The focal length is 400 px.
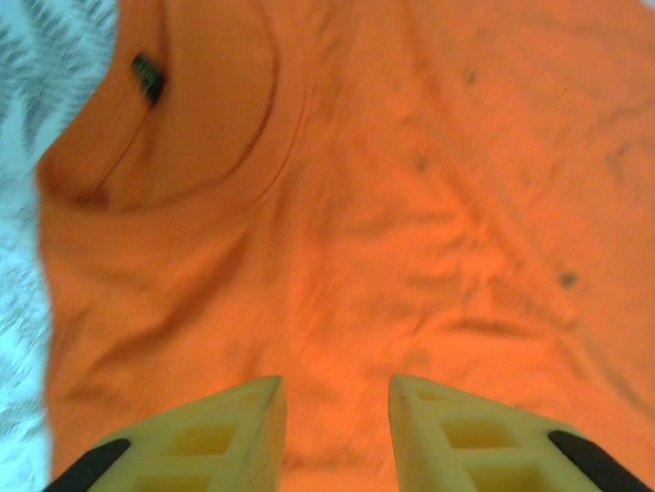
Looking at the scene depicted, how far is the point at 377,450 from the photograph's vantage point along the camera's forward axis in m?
0.218

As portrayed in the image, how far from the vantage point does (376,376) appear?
0.726 ft

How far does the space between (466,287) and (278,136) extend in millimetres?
143

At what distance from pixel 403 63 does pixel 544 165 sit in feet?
0.407

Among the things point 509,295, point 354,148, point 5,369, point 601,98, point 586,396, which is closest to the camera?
point 5,369

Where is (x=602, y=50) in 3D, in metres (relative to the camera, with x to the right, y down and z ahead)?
(0.210, -0.152, 0.306)

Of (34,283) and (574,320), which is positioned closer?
(34,283)

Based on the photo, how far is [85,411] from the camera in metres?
0.171

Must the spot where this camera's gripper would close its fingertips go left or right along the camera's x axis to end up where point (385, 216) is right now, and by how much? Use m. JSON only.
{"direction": "right", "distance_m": 0.029}

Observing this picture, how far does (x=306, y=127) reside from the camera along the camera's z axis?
21.4cm

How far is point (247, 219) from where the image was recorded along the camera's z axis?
0.200 meters

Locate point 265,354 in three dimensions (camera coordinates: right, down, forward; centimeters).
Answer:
(-3.3, 5.4, 20.0)

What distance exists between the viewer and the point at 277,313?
0.668ft

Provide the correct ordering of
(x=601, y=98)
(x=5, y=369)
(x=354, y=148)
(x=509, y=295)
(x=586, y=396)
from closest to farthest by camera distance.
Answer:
(x=5, y=369) < (x=354, y=148) < (x=509, y=295) < (x=586, y=396) < (x=601, y=98)

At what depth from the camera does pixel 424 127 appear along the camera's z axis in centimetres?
24.2

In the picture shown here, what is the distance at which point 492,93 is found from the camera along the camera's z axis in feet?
0.864

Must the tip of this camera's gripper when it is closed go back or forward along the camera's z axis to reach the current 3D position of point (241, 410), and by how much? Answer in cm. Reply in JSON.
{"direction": "back", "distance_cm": 2.1}

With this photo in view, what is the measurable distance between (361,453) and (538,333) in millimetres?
143

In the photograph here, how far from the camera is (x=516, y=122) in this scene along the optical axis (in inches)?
10.60

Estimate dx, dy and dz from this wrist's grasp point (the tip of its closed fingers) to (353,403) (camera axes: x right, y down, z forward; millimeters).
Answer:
(10, 50, 122)

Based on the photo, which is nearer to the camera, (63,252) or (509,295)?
(63,252)

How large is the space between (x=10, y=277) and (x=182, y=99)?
10.7 cm

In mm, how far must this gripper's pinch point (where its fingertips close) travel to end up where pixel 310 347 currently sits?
117

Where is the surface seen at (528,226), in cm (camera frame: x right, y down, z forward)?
(13.3, -1.4, 26.7)

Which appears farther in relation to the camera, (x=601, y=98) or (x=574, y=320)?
(x=601, y=98)

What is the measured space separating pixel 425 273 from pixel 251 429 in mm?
185

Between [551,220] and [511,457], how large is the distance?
0.257 m
